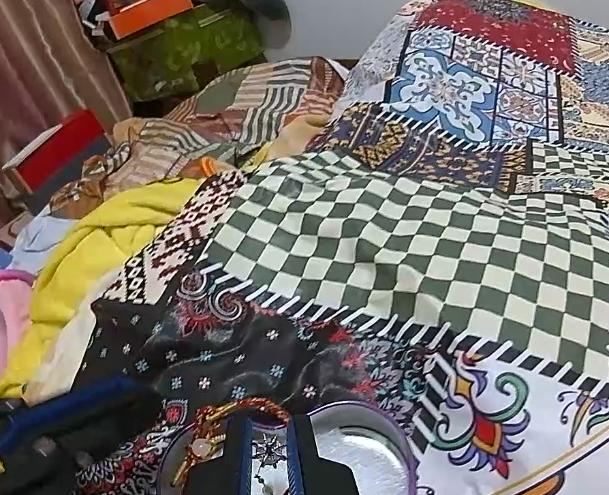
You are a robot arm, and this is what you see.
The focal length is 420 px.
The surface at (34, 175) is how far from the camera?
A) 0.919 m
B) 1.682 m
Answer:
A
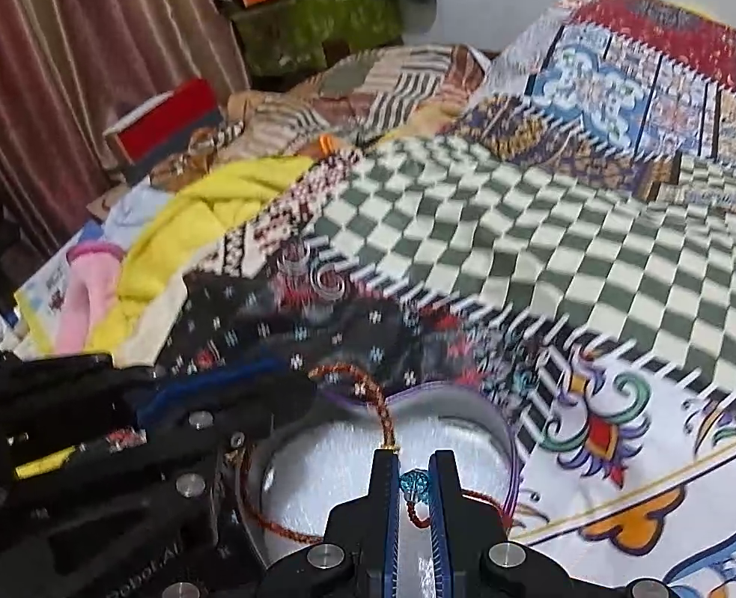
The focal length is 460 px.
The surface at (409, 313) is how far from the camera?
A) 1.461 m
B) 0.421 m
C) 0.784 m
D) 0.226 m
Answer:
D
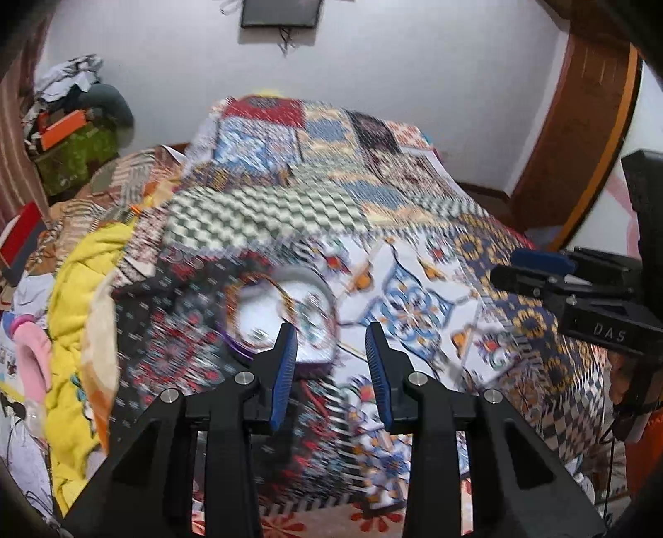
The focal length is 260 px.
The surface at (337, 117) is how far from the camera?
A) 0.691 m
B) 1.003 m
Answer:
A
